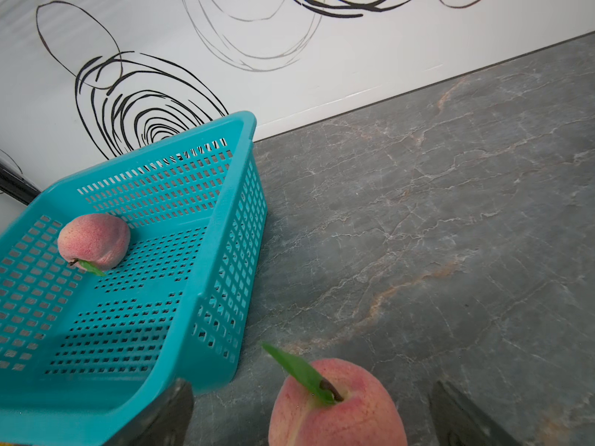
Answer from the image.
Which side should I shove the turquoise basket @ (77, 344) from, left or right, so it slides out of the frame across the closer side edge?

Right.

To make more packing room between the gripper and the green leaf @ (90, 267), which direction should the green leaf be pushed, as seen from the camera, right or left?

Left.

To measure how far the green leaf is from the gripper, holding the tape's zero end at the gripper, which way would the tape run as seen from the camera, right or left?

Left.

